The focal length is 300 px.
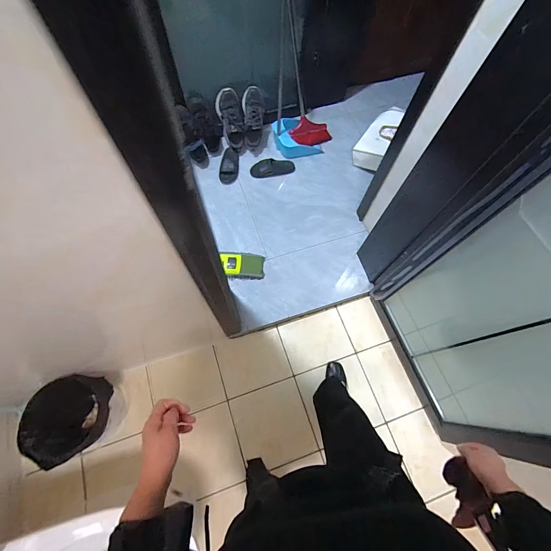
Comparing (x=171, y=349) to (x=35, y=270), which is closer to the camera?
(x=35, y=270)

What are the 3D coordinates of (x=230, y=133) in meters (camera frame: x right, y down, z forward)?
(-0.242, -0.768, 1.616)

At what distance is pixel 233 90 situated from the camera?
5.031 ft

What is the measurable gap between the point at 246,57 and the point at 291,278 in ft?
3.68

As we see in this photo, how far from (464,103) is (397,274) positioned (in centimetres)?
62.2

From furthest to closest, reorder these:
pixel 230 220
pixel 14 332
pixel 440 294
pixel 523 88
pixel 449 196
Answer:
pixel 230 220 > pixel 440 294 > pixel 14 332 > pixel 449 196 > pixel 523 88

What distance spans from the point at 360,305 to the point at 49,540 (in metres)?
1.33

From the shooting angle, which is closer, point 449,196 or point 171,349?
point 449,196

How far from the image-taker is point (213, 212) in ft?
5.16

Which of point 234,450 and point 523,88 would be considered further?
point 234,450

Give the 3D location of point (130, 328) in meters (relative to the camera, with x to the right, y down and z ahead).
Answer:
(-0.620, 0.227, 1.279)

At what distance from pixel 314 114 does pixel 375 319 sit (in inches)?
51.88

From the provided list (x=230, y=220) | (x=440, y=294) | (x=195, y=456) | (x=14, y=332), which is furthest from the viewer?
(x=230, y=220)

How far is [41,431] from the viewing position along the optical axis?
961 millimetres

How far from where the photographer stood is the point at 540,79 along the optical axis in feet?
1.79

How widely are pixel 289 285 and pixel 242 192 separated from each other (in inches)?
22.82

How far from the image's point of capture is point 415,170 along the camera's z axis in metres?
0.97

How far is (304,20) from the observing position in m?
1.49

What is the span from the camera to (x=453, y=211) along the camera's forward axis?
84.2 centimetres

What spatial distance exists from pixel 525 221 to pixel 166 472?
836mm

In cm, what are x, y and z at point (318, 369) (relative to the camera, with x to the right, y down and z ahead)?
(19.1, 42.1, 133.5)

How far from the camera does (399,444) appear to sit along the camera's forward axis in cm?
123.8

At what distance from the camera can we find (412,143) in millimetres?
1061
